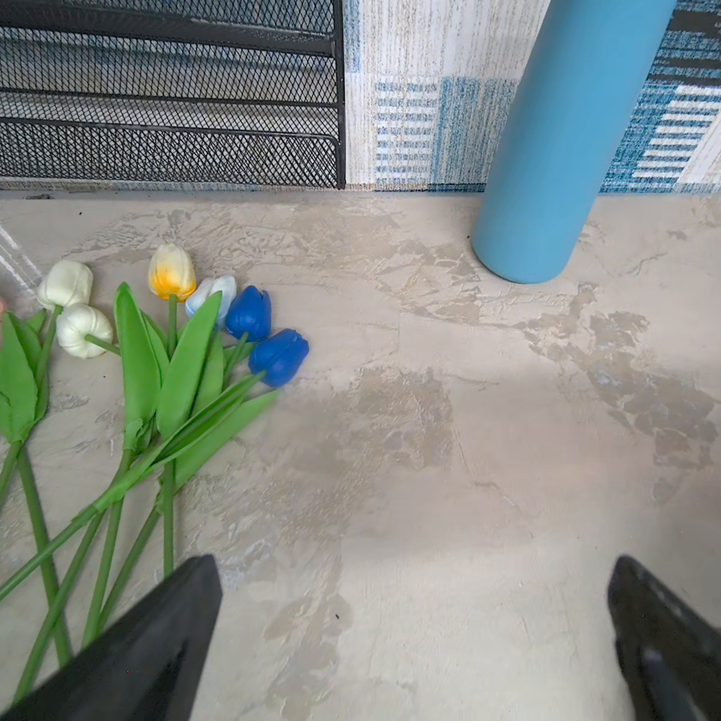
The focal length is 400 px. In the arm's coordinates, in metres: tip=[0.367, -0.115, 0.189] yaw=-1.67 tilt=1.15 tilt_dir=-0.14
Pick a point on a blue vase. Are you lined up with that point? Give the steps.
Blue vase: at (560, 157)
Where the gripper would land if lowered straight down: (379, 649)
Gap right in the picture ≈ 0.122 m
Gap up in the picture ≈ 0.273 m
Picture right, in the arm's axes = (cos(yaw), sin(yaw)) = (cos(-1.67), sin(-1.67)) = (-0.099, -0.995)
Picture up, in the arm's axes = (-sin(yaw), cos(yaw)) = (0.995, -0.099)
Move = gap right × picture right + gap up × picture up = 0.122 × (-0.099, -0.995) + 0.273 × (0.995, -0.099) = (0.260, -0.148) m
New position = tip + move = (0.367, -0.115) + (0.260, -0.148) = (0.627, -0.263) m
Length of the move = √(0.260² + (-0.148)²) = 0.299 m
Lined up (within 0.02 m)? 0.299 ≥ 0.02, so no
